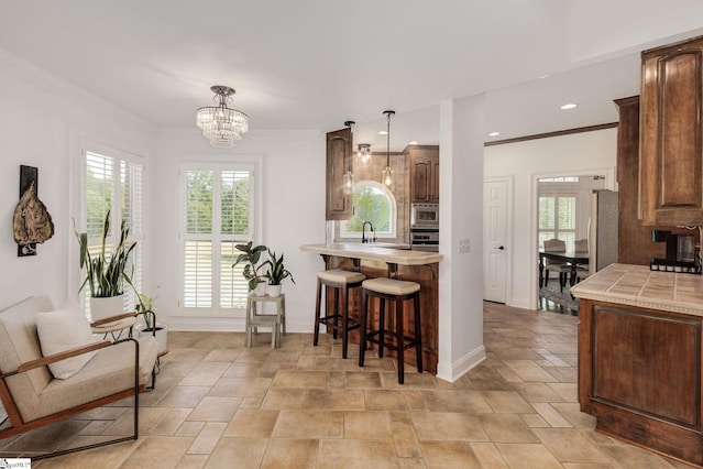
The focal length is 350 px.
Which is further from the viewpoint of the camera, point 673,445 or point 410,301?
point 410,301

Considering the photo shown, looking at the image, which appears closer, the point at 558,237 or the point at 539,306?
the point at 539,306

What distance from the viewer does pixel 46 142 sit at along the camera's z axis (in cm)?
279

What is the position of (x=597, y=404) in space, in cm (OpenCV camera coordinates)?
(162, 112, 230)

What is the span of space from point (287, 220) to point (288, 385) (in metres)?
2.10

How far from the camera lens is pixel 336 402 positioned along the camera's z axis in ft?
8.82

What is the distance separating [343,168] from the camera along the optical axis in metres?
4.22

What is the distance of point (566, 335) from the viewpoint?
4.31 m

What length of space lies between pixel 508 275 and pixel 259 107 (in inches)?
177

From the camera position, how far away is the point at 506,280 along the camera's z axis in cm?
568

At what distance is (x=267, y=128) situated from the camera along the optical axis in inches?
168

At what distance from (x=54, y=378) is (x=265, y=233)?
2559 mm

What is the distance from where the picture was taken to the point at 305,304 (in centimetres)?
444

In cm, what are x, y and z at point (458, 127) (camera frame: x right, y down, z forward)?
(96, -97, 316)

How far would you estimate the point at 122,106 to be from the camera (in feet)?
11.5

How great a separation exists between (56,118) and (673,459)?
16.2 feet

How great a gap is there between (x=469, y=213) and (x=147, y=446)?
3.02 meters

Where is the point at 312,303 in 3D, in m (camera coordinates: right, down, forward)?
(-0.49, 0.87, 4.45)

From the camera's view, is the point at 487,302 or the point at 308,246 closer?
the point at 308,246

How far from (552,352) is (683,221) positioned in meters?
2.05

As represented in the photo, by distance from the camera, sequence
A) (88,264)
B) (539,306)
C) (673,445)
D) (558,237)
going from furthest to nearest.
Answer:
1. (558,237)
2. (539,306)
3. (88,264)
4. (673,445)

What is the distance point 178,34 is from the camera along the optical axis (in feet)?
6.90

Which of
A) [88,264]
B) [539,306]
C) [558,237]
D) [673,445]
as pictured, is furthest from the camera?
[558,237]
